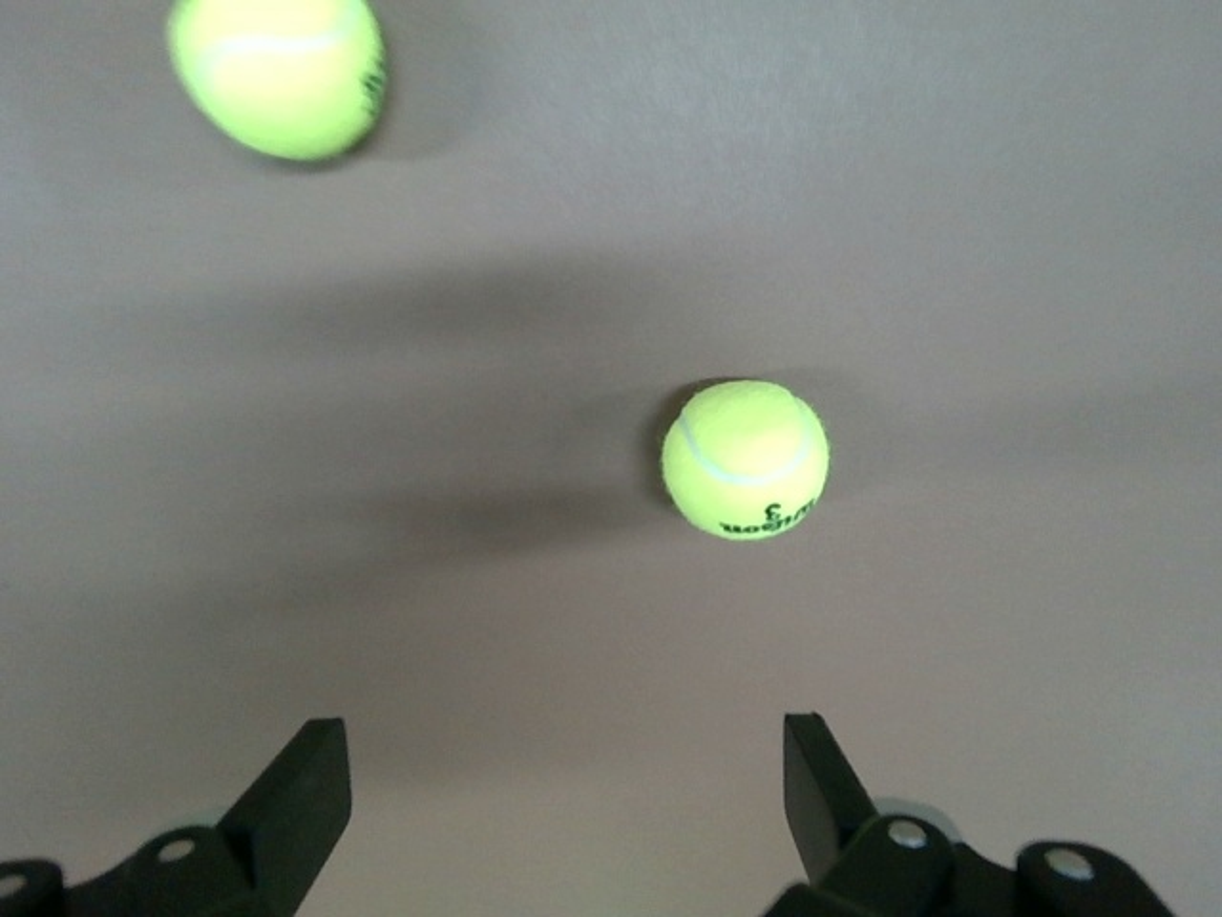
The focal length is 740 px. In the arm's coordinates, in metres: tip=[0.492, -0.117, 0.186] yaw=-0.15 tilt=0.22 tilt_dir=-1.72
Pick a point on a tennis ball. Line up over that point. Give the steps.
Tennis ball: at (287, 75)
Going straight down, the gripper lands at: (586, 452)
Gap right in the image ≈ -0.092 m
Gap up in the image ≈ 0.151 m
Image right, in the arm's axes = (cos(yaw), sin(yaw)) = (cos(-0.15), sin(-0.15)) = (0.989, -0.149)
Image up, in the arm's axes = (-sin(yaw), cos(yaw)) = (0.149, 0.989)
Move = gap right · image right + gap up · image up = -0.092 · (0.989, -0.149) + 0.151 · (0.149, 0.989) = (-0.068, 0.163) m
New position = tip + move = (0.492, -0.117) + (-0.068, 0.163) = (0.424, 0.046) m
Distance to move = √((-0.068)² + 0.163²) = 0.177 m
Lined up before moving (within 0.02 m)? 0.177 ≥ 0.02, so no
